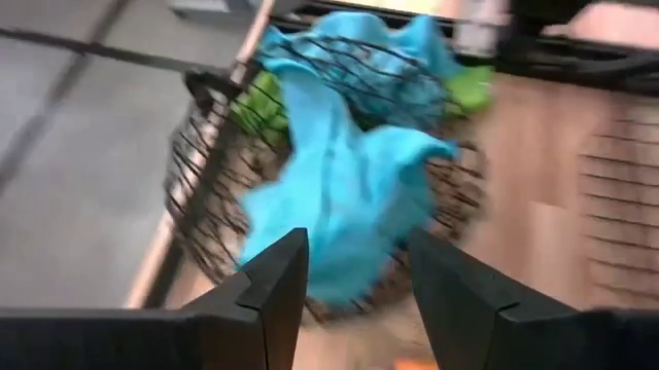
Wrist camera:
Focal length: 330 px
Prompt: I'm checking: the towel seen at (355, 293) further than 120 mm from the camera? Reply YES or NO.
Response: YES

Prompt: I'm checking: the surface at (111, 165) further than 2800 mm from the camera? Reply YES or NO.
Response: NO

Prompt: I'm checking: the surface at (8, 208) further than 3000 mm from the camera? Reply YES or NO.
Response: NO

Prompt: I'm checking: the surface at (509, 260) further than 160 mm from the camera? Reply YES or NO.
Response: YES

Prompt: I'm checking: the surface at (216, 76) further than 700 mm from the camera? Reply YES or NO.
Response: NO

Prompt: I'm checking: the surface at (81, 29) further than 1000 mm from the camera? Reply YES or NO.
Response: YES

